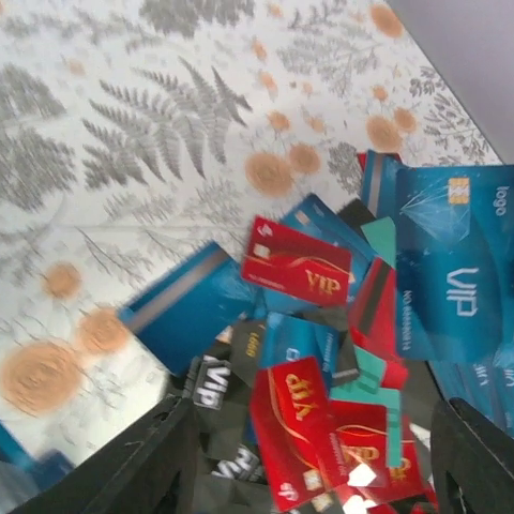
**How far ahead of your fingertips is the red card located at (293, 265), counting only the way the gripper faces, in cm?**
Still 24.0 centimetres.

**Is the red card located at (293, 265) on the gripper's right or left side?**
Left, that's it.

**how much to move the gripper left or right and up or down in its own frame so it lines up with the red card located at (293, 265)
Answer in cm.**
Move 1.5 centimetres to the left and 8.1 centimetres down.

